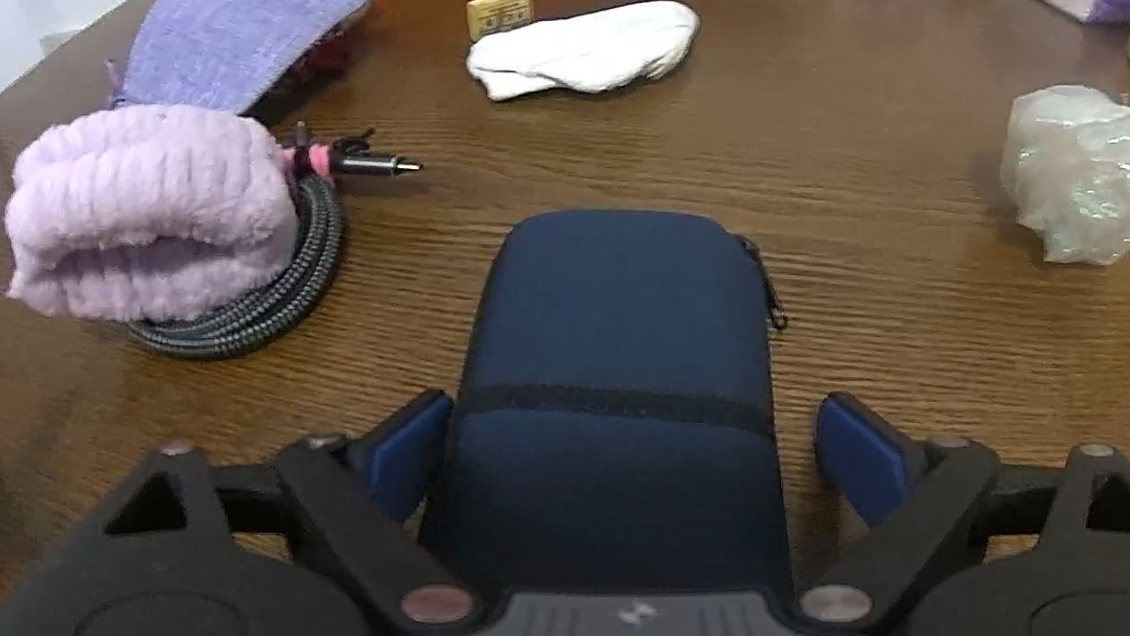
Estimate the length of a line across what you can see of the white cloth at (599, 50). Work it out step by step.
Real size ≈ 10.3 cm
Opposite edges: (471, 75), (695, 32)
Size in the image = √((695 - 471)² + (75 - 32)²) = 228 px
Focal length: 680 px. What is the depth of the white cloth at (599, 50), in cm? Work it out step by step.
Depth = focal length × real size / size in the image = 680 × 10.3 / 228 = 30.7 cm
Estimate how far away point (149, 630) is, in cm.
4.2
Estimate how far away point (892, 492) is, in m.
0.098
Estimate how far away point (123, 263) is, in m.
0.157
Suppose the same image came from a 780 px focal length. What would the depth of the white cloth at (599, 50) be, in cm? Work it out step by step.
Depth = focal length × real size / size in the image = 780 × 10.3 / 228 = 35.2 cm
